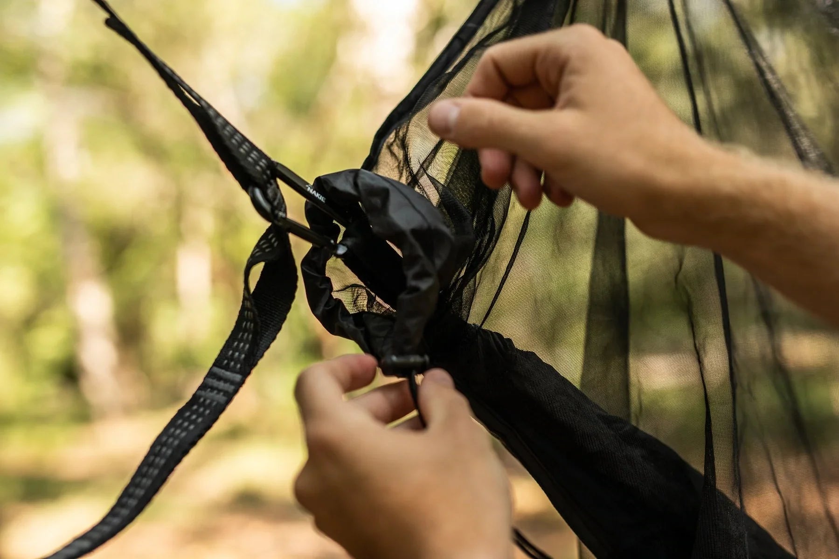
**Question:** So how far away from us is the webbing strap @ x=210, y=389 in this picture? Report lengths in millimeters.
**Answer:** Close to 438 millimeters.

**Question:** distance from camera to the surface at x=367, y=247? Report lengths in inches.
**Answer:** 18.4 inches, roughly.

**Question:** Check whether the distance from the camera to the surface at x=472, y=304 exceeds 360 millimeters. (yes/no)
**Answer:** yes

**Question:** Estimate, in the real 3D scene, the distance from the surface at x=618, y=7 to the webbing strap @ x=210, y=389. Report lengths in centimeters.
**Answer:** I'd say 33.2 centimeters.

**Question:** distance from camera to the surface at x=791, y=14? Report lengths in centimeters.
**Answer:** Estimated at 50.7 centimeters.

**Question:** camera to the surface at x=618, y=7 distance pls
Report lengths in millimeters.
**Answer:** 526 millimeters or so.

